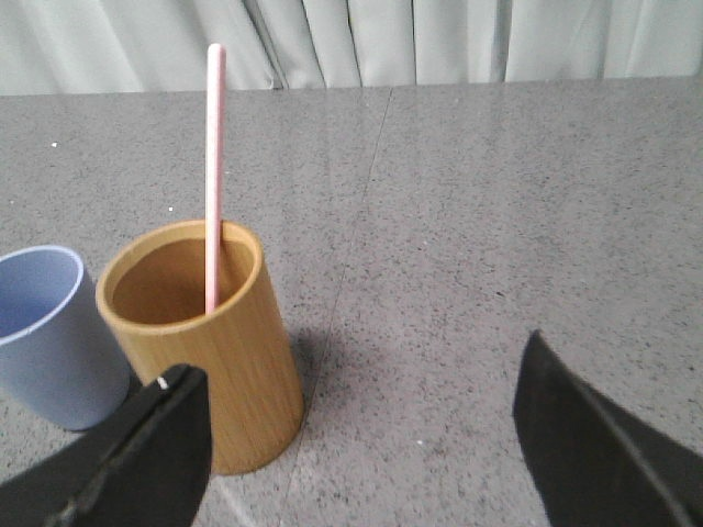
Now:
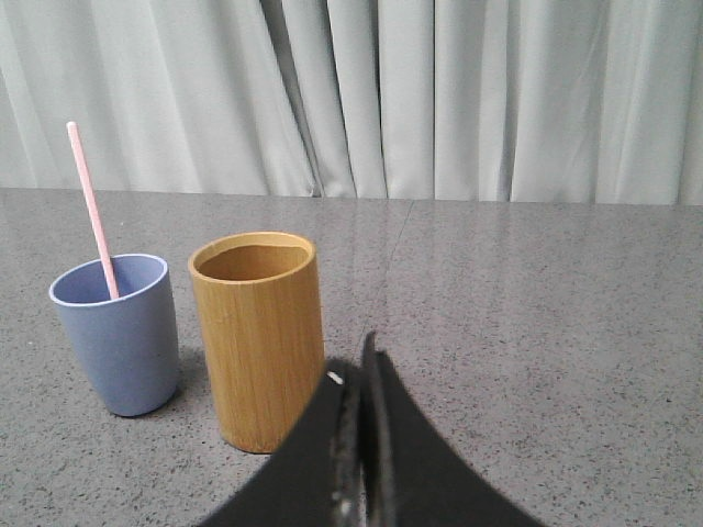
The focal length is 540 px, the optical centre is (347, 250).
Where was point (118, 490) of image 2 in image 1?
out of view
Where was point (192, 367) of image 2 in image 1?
hidden
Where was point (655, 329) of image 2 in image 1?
[674, 264]
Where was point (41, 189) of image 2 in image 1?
out of view
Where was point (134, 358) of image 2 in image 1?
[65, 382]
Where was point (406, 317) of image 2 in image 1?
[389, 265]
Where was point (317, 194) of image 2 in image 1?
[279, 86]
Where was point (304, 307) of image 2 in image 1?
[256, 334]
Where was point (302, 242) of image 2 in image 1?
[246, 236]
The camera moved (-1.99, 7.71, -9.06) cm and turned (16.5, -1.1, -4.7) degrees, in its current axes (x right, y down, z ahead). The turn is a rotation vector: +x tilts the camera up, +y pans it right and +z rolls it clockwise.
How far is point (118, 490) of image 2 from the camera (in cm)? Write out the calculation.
Match in image 1: out of view, so can't triangulate
Estimated depth ≈ 34.8 cm
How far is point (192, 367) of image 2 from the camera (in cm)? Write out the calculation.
Match in image 1: hidden, so can't triangulate
Estimated depth ≈ 46.2 cm
